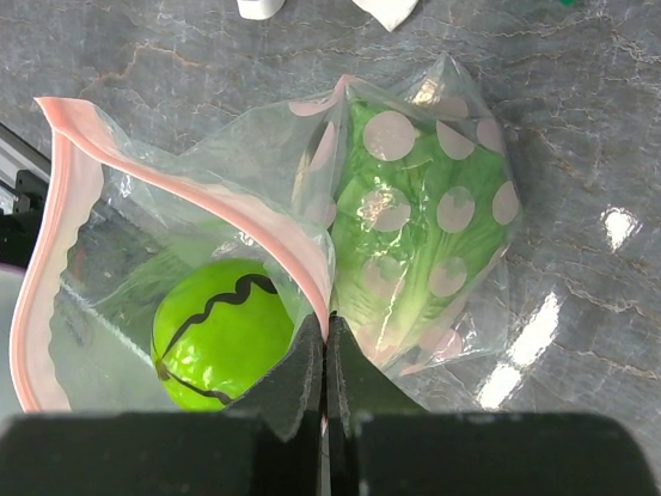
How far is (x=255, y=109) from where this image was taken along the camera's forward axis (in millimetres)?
392

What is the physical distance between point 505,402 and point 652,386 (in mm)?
96

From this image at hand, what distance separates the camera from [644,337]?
0.975 feet

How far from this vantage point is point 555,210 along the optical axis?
30.8 cm

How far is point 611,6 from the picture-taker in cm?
27.2

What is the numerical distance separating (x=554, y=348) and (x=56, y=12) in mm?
567

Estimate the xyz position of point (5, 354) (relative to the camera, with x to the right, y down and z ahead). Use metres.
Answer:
(-0.489, 0.160, 0.693)

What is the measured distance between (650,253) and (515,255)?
79mm

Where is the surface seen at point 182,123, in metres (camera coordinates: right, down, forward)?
(-0.139, -0.116, 0.441)

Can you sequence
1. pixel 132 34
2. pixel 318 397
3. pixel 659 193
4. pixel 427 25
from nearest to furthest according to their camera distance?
pixel 318 397 < pixel 659 193 < pixel 427 25 < pixel 132 34

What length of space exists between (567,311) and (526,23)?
0.189 meters

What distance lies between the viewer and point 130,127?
0.473 metres

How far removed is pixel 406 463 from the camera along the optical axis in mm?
32

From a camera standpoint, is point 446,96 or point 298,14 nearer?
point 446,96

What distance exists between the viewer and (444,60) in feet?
1.018

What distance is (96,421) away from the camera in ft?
0.113

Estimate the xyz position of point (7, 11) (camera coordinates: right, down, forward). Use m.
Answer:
(-0.360, -0.264, 0.526)

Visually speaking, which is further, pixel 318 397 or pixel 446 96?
pixel 446 96

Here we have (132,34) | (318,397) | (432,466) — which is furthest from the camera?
(132,34)

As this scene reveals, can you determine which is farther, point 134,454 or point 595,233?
point 595,233

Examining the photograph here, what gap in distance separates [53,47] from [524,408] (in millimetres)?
577

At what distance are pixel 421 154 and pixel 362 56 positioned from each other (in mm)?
162

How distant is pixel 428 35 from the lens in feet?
1.059
